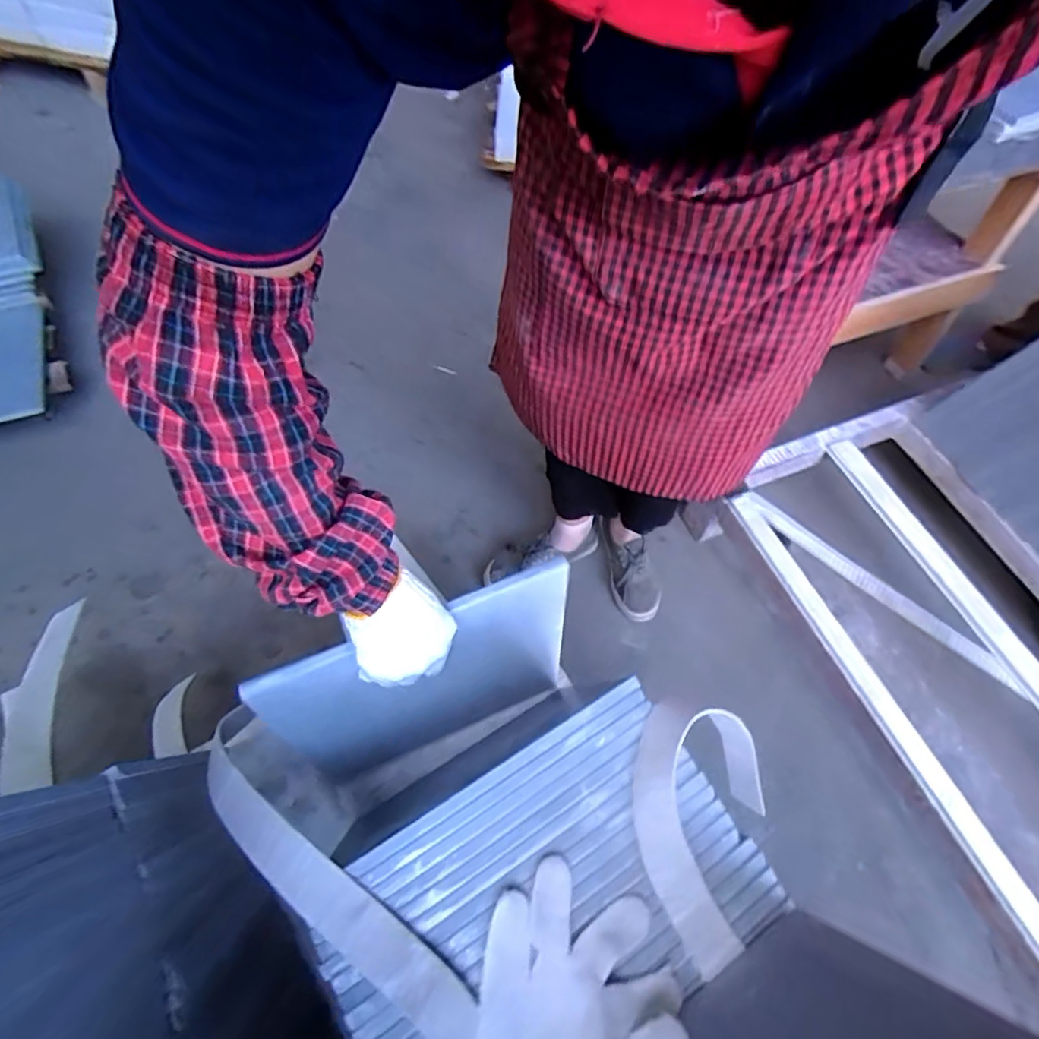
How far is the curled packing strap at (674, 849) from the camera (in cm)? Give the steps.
Edge pixels: (705, 707), (705, 981)
Real size ≈ 20.5 cm
Size in pixels = 981 − 707 = 274 px
Focal length ≈ 580 px
Distance from the camera = focal length × real size ÷ size in pixels = 580 × 20.5 ÷ 274 = 43.4 cm
